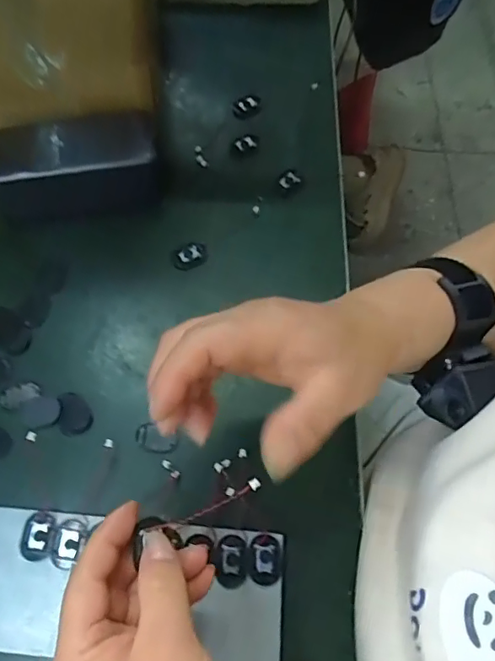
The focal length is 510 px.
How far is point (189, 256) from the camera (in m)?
0.397
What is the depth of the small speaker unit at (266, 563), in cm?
31.0
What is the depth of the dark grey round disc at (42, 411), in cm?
35.4
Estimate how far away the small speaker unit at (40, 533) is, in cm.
31.5
